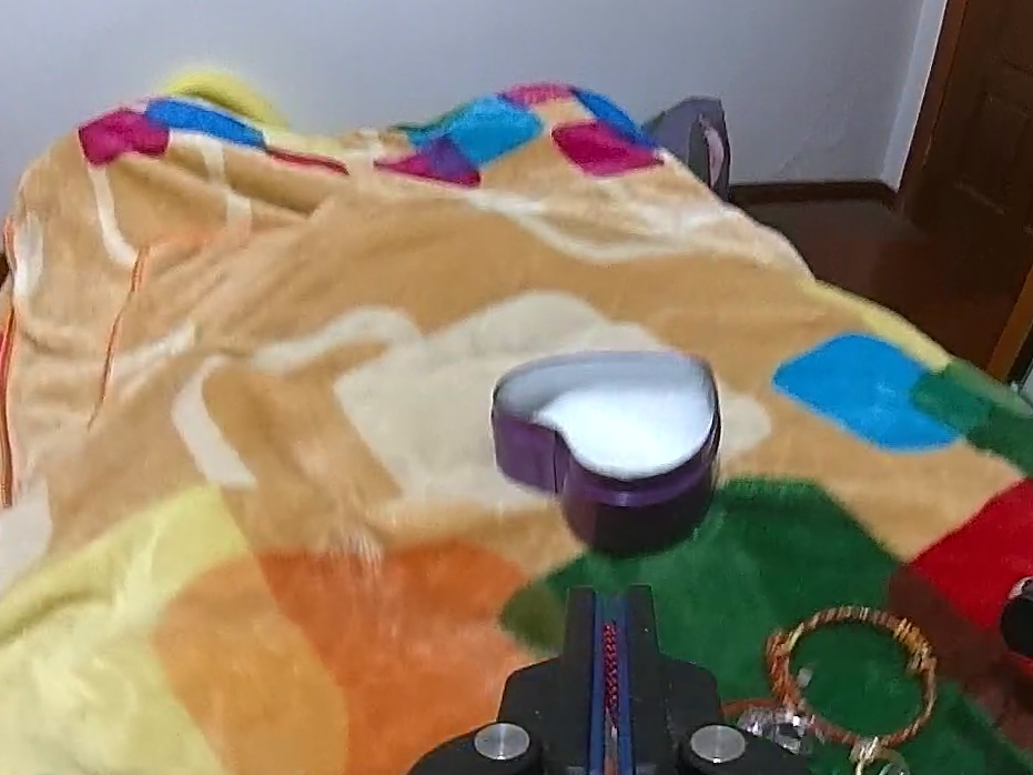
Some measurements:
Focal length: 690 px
The actual distance between the purple heart-shaped box at (620, 434) and the blanket at (256, 560) is close to 5.8 inches.
The purple heart-shaped box lies at roughly 10.9 inches from the camera.
Width-wise, the purple heart-shaped box comes in at 3.7 inches.
The z-distance from the camera to the blanket at (256, 560) is 8.1 inches.
